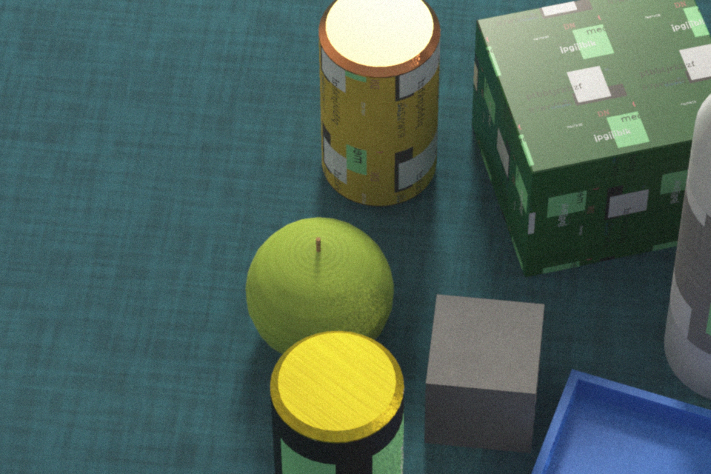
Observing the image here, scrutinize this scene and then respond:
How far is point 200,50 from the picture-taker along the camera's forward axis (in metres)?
1.674

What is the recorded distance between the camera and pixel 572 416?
59.57 inches

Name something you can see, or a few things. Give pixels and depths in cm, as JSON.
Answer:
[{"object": "cube", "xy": [483, 373], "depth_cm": 146.5}]

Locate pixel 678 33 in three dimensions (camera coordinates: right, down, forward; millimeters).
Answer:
(178, -112, 1554)

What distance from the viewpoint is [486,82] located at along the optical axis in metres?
1.569

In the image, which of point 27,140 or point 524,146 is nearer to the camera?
point 524,146

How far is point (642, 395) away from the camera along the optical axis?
1504mm

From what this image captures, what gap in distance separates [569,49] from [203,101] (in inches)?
9.15

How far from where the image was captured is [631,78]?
1535mm

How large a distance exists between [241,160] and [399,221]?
10.1 centimetres

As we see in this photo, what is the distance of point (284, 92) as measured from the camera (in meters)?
1.654

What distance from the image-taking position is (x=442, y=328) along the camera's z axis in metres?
1.482

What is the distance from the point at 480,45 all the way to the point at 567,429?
0.727ft

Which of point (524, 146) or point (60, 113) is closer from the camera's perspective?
point (524, 146)

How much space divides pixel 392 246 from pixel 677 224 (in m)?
0.160

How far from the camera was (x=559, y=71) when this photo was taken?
1.538m

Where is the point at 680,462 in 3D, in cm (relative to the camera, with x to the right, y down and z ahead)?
(17.3, 12.0, 149.5)
